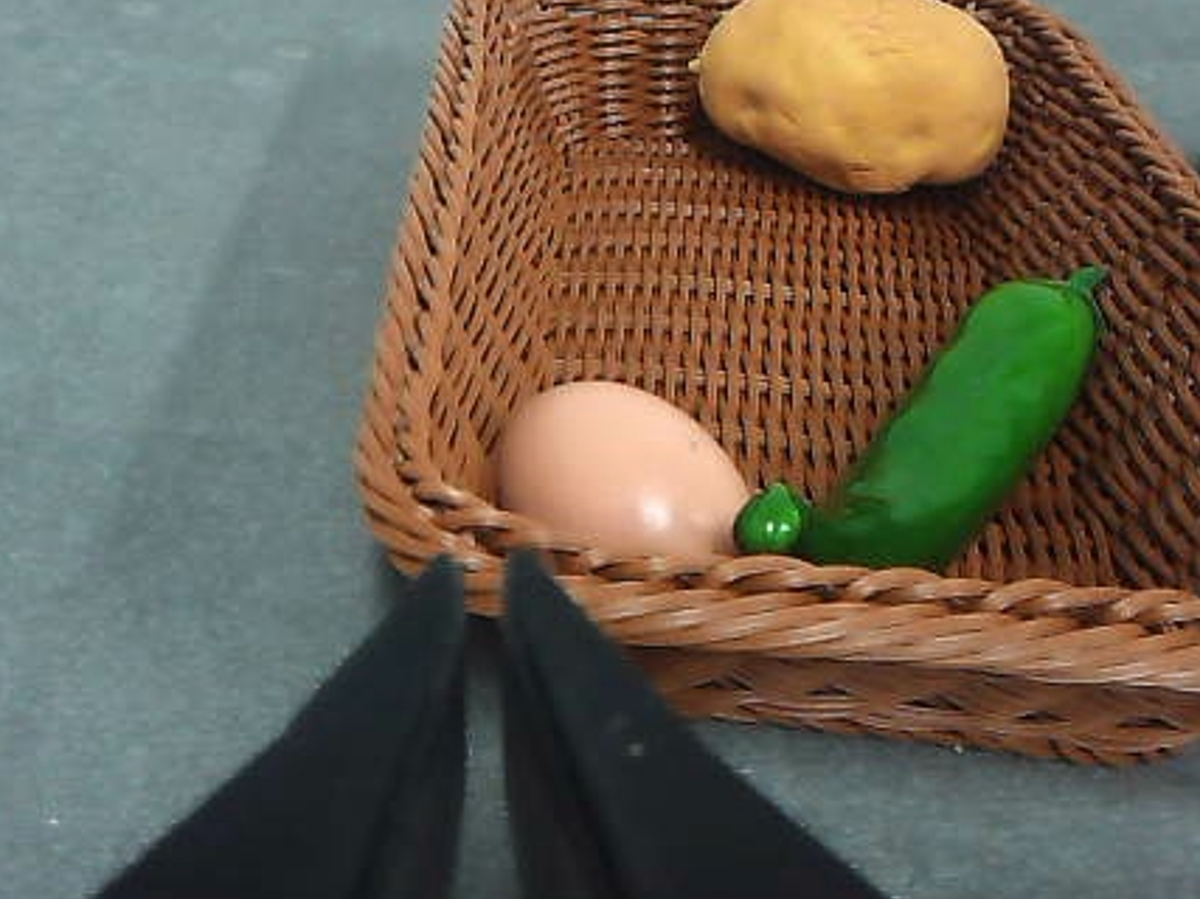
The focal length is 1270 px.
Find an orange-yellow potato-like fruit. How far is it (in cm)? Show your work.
Pixel: (861, 80)
Opposite edges: (719, 22), (998, 142)
Size in the image = √((998 - 719)² + (142 - 22)²) = 304 px
Physical size ≈ 9.0 cm
Distance = focal length · physical size / size in the image = 1270 · 9.0 / 304 = 37.6 cm
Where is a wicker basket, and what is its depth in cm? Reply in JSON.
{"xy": [1159, 591], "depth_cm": 19.7}
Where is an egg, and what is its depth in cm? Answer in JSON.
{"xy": [605, 464], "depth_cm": 24.2}
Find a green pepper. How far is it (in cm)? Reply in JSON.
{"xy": [999, 389], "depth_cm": 28.0}
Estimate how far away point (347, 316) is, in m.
0.355
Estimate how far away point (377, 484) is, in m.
0.213
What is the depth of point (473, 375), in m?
0.271
